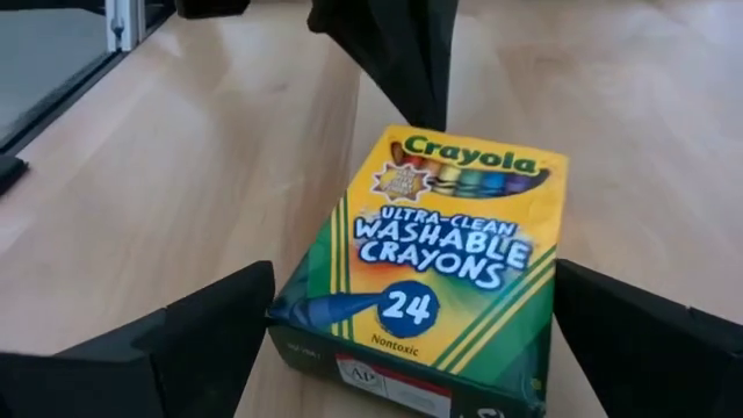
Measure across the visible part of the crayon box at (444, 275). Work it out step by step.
Actual span ~ 6.7 cm
Edges: (308, 252), (552, 294)
Apparent span = sqrt((552 - 308)**2 + (294 - 252)**2) = 248 px
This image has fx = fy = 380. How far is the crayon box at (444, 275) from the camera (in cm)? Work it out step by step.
Distance from the camera = focal length * actual span / apparent span = 380 * 6.7 / 248 = 10.3 cm
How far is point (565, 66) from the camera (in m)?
0.244
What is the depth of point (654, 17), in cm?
29.1
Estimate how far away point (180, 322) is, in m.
0.068
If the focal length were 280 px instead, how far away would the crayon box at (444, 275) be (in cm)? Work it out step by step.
Distance from the camera = focal length * actual span / apparent span = 280 * 6.7 / 248 = 7.6 cm
